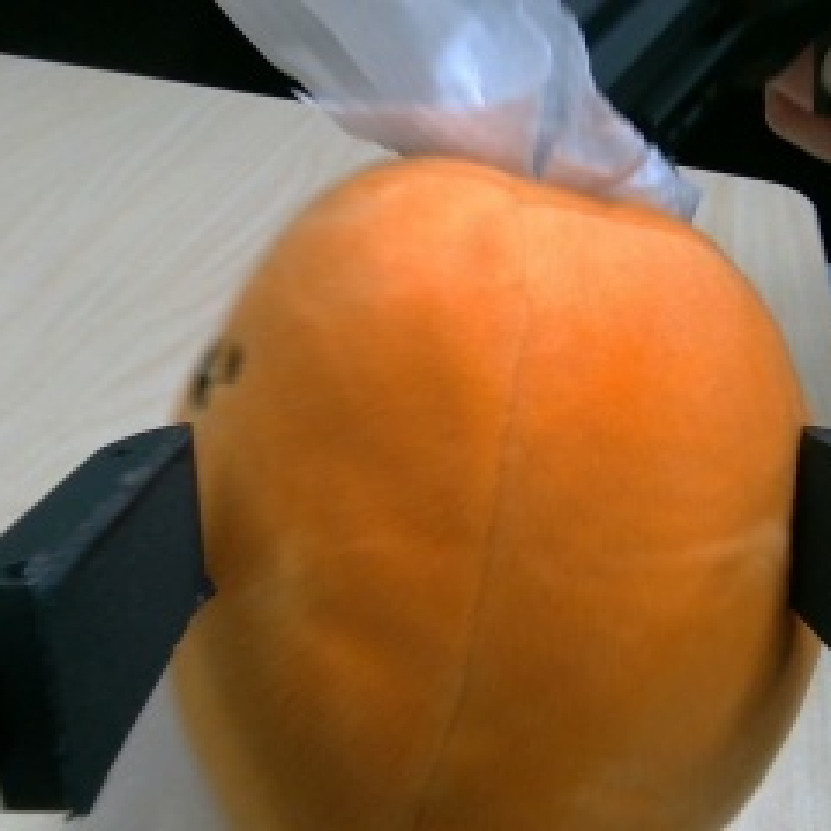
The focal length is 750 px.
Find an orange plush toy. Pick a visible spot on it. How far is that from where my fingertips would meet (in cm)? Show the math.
Where the fingertips would meet: at (489, 465), depth ≈ 11.4 cm
Orange plush toy: at (500, 649), depth ≈ 7.7 cm
Ahead = object depth - fingertip depth = 7.7 - 11.4 = -3.7 cm
Right of the fingertips ≈ -0.2 cm
Down from the fingertips ≈ 1.7 cm
Distance = √(ahead² + right² + down²) = √((-3.7)² + (-0.2)² + 1.7²) = 4.1 cm
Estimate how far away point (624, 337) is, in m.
0.080
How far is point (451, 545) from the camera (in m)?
0.078
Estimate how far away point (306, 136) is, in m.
0.424
